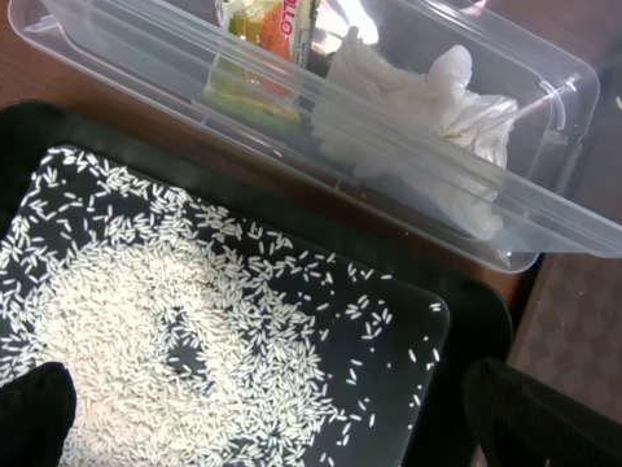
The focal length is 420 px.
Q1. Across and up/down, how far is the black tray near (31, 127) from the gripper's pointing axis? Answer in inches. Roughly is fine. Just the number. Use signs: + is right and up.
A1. -5, 1

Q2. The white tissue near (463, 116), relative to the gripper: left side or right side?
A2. right

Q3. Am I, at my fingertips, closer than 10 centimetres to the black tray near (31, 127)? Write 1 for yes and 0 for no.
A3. 0

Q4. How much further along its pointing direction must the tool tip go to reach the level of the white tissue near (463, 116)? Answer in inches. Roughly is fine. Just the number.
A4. 6

